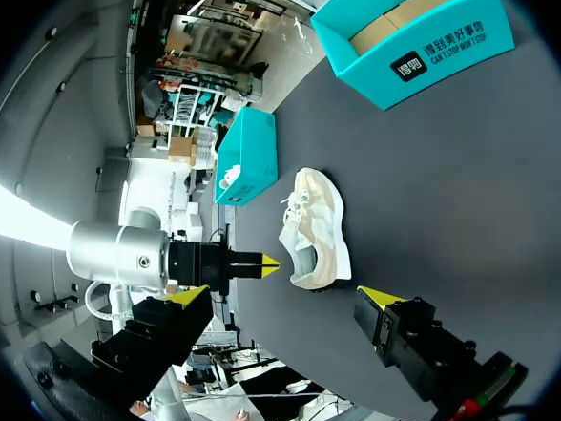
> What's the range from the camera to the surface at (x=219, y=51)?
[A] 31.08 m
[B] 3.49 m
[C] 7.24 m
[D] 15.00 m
B
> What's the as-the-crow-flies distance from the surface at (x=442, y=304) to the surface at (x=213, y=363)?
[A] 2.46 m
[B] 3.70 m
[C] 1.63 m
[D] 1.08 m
A
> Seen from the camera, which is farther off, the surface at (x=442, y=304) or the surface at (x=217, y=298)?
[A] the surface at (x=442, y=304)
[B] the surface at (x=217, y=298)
B
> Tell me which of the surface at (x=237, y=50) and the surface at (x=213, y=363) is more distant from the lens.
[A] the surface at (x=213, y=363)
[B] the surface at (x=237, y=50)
B
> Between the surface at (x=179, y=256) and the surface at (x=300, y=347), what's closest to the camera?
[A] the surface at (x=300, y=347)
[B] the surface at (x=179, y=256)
B
